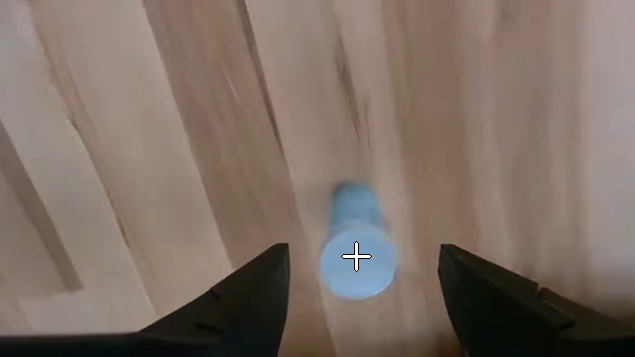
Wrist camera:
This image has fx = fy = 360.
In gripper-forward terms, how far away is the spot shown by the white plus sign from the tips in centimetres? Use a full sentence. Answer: Only counting the approach direction, the spot shown by the white plus sign is forward of the fingertip plane by 1.0 centimeters.
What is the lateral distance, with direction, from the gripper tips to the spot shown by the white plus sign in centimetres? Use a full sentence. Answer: The left/right gap between the gripper fingers and the spot shown by the white plus sign measures 0.4 centimeters to the left.
